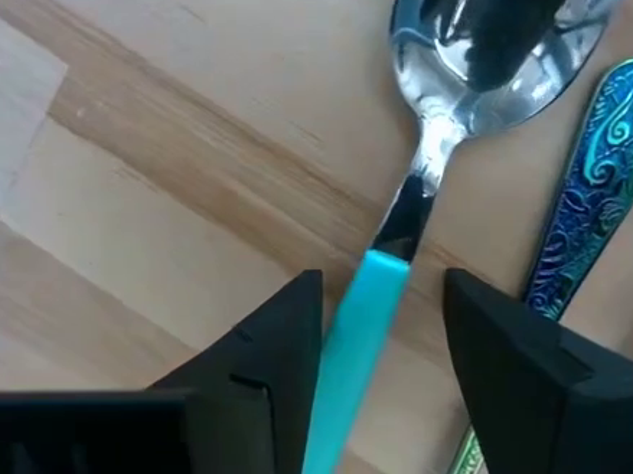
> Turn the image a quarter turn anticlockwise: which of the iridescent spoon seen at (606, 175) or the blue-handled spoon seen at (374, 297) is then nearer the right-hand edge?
the blue-handled spoon
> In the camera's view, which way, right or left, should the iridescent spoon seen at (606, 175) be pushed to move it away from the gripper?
right
